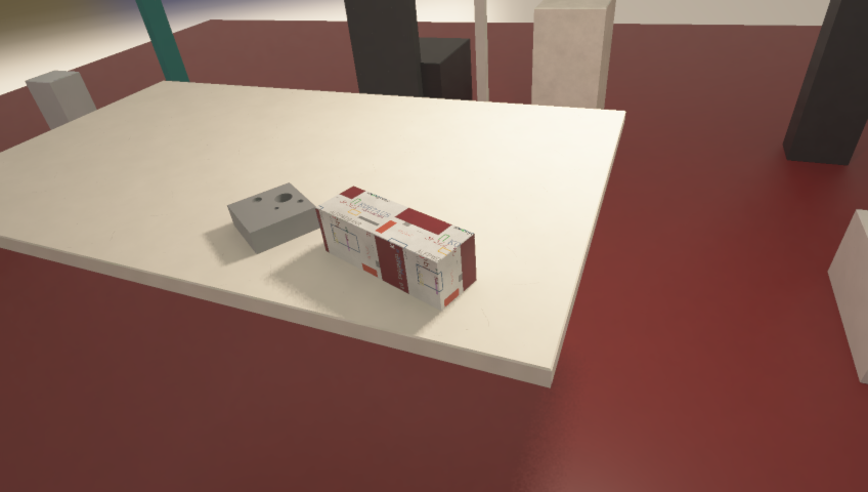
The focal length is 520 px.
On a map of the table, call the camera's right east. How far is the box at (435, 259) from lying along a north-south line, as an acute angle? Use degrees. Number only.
46

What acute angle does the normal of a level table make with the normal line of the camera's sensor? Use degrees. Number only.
54

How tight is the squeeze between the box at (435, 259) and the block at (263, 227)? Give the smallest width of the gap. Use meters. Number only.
0.05

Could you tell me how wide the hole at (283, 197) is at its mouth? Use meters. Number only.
0.03

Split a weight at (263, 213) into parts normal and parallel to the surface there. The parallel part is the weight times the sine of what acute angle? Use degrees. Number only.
0

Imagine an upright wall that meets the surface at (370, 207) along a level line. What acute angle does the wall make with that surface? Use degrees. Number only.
90

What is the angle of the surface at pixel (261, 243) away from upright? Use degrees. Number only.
0

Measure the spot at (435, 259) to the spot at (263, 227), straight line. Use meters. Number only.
0.29

